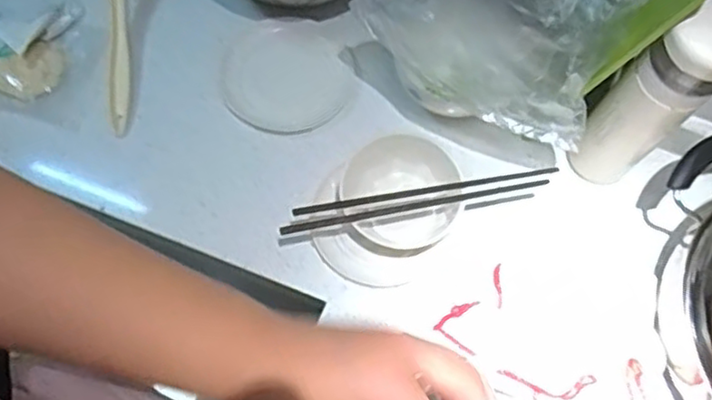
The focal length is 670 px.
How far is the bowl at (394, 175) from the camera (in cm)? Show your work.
Endpoints: (340, 180), (460, 179)
Real size ≈ 11.4 cm
Size in the image = √((460 - 340)² + (180 - 179)²) = 120 px
Distance = focal length × real size / size in the image = 670 × 11.4 / 120 = 63.6 cm
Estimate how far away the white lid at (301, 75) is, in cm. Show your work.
Endpoints: (220, 80), (357, 81)
Real size ≈ 14.3 cm
Size in the image = √((357 - 220)² + (81 - 80)²) = 137 px
Distance = focal length × real size / size in the image = 670 × 14.3 / 137 = 69.9 cm
